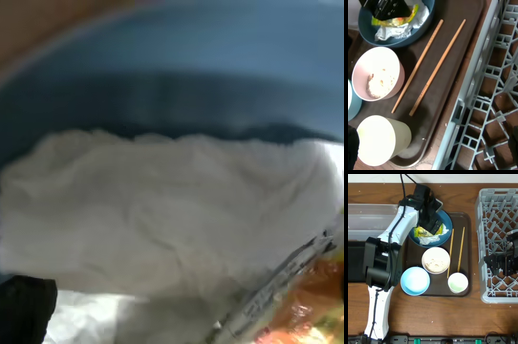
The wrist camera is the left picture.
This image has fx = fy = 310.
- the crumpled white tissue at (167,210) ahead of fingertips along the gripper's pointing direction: 16 millimeters
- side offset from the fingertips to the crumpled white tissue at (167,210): Left 9 millimeters
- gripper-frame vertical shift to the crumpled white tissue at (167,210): Up 16 millimeters
